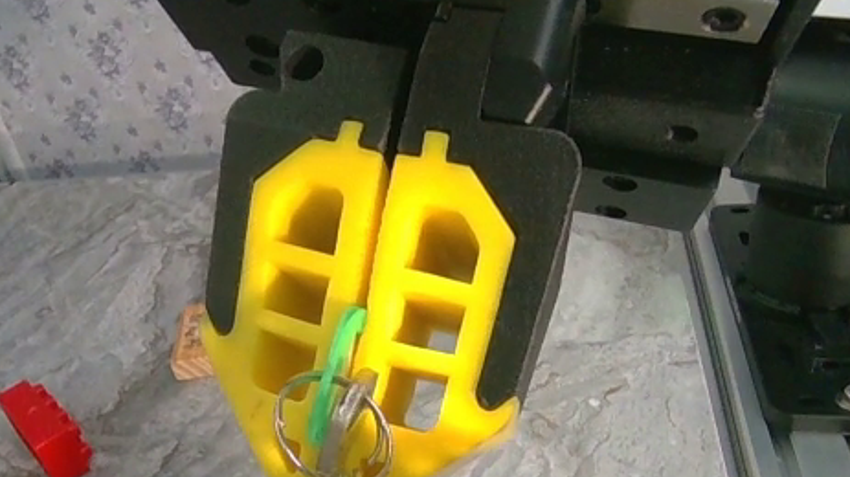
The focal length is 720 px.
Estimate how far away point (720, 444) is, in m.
0.326
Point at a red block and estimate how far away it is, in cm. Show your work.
Pixel: (50, 432)
Edge pixels: (26, 445), (69, 414)
Apparent size = sqrt((69 - 26)^2 + (445 - 414)^2) = 53 px
Physical size ≈ 2.8 cm
Distance = focal length * physical size / apparent size = 720 * 2.8 / 53 = 38.0 cm
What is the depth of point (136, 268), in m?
0.558
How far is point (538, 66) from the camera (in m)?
0.098
